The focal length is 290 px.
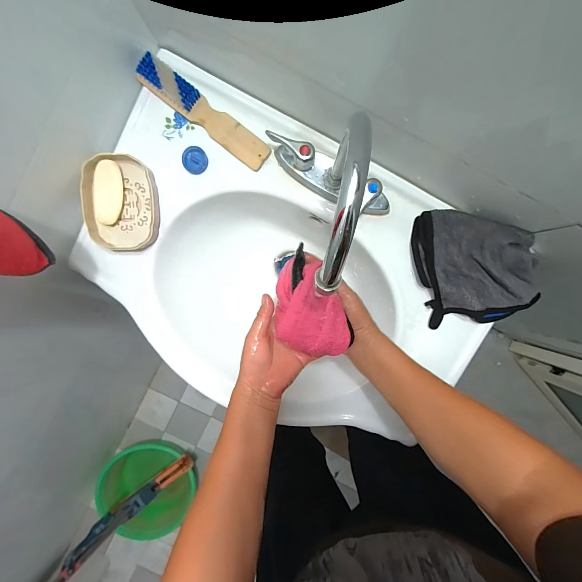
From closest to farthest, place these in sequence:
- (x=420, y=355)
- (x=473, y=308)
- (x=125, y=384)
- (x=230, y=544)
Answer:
(x=230, y=544) → (x=473, y=308) → (x=420, y=355) → (x=125, y=384)

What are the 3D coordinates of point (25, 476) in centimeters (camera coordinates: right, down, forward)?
(-78.4, 54.9, 86.4)

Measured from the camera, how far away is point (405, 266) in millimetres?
441

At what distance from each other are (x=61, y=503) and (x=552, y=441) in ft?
6.130

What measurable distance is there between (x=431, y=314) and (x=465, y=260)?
90mm

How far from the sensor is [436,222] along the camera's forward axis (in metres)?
0.407

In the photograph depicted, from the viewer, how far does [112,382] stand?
1.119 m

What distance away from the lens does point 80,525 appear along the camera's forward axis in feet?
4.047

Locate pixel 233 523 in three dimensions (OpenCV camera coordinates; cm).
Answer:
(-5.7, 23.0, 29.0)

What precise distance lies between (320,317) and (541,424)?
138.7 centimetres

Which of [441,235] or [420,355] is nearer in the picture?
[441,235]

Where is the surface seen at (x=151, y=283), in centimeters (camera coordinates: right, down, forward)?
(-21.6, -1.1, 45.3)

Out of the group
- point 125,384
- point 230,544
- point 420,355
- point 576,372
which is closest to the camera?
point 230,544

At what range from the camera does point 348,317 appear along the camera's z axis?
0.376 metres

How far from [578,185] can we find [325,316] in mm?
433

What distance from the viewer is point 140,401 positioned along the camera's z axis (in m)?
1.238

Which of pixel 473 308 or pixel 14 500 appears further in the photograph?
pixel 14 500

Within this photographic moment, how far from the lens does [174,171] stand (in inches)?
17.18

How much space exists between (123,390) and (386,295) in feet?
3.789

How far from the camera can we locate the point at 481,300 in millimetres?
404

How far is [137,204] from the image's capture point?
0.438 m

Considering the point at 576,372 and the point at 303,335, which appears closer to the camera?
the point at 303,335

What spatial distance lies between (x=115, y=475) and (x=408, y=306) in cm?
137.1
